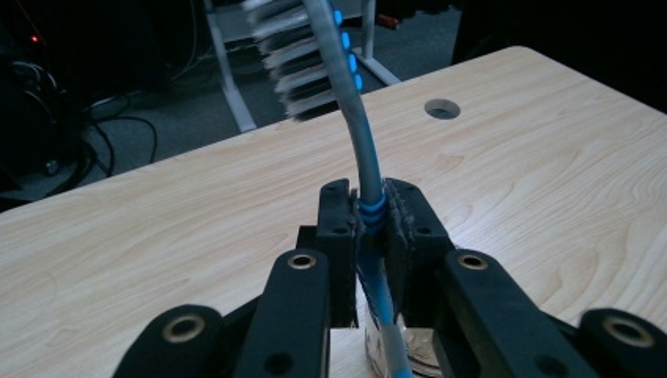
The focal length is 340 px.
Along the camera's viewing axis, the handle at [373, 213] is 0.097 metres out.
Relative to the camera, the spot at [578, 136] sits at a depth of 0.432 metres.
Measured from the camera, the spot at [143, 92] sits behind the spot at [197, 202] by 1.318 metres.
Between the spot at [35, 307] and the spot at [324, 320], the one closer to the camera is the spot at [324, 320].
